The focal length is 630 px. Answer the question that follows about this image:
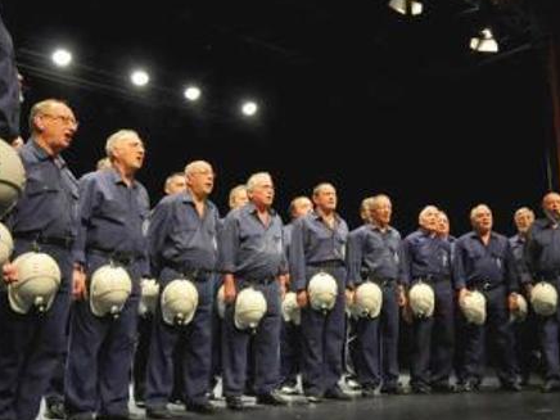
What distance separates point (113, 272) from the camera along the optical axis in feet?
13.5

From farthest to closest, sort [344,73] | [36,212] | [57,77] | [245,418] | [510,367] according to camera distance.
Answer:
[344,73] > [57,77] > [510,367] > [245,418] > [36,212]

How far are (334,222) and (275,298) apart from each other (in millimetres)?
1024

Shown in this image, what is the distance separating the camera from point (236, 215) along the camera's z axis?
5.62 metres

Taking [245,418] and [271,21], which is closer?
[245,418]

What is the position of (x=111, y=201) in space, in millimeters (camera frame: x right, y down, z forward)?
(-1146, -67, 4438)

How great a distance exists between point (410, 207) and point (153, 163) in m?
4.52

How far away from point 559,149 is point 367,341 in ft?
13.0

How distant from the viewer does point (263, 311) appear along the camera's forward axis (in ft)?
16.8

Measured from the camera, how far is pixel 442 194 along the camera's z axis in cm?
1071

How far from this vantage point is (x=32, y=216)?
3819 mm

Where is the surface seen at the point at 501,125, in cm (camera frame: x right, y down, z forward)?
(356, -136, 976)

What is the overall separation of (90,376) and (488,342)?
5511 millimetres

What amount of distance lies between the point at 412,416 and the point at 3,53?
3.69 meters

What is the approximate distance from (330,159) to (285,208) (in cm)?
134

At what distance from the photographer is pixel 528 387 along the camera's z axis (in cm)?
653

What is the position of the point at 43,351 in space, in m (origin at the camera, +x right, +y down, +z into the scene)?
(-1.36, 0.81, 3.84)

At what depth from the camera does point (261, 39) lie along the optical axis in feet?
31.5

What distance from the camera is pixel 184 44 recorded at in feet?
30.8

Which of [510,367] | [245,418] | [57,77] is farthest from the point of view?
[57,77]

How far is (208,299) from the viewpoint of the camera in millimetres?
5051

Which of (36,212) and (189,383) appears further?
(189,383)

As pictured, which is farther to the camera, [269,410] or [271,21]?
[271,21]
